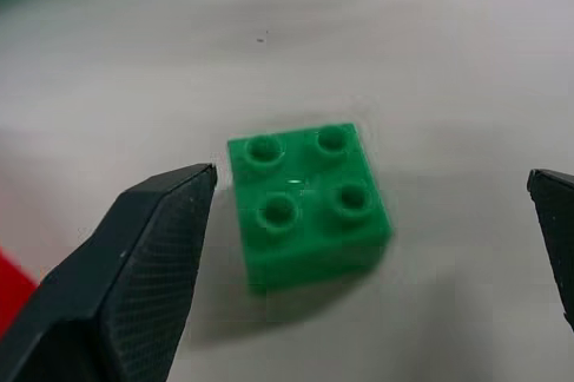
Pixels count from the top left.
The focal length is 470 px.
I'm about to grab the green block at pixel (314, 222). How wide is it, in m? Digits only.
0.032
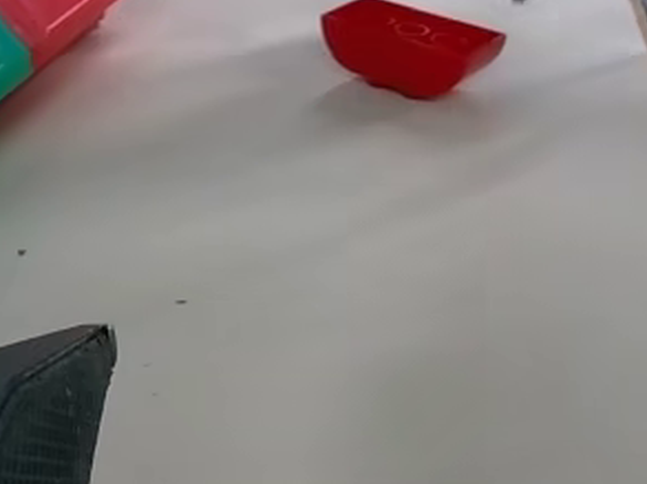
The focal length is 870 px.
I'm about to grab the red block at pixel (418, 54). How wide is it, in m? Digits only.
0.032
